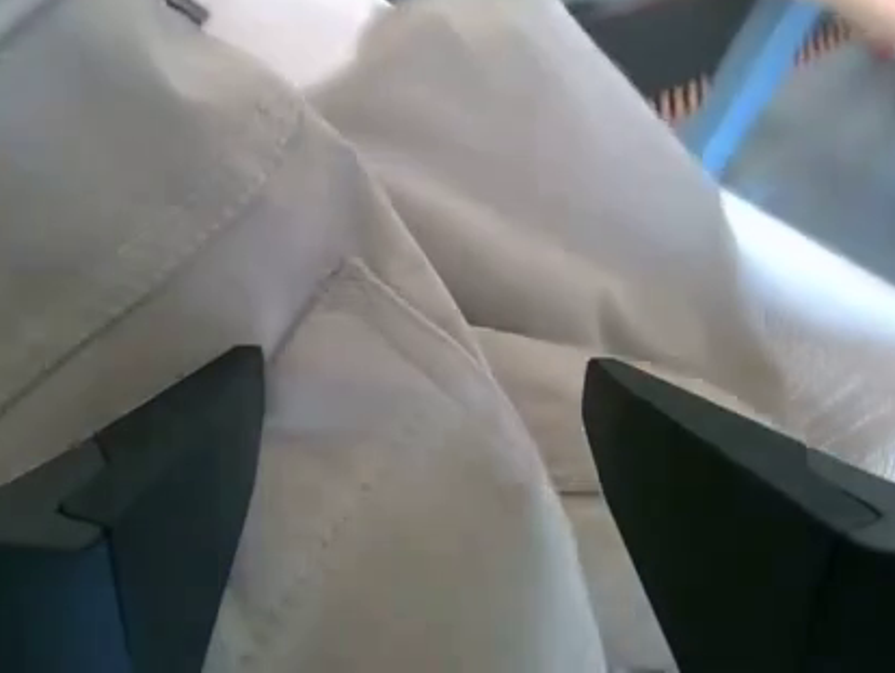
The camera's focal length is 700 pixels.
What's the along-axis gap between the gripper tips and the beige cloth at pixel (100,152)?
0.8 inches
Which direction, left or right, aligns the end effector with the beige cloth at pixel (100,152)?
Left
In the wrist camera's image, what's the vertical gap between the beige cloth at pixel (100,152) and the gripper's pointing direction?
Up 1.4 inches
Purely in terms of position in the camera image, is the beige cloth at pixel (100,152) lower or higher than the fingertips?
Higher
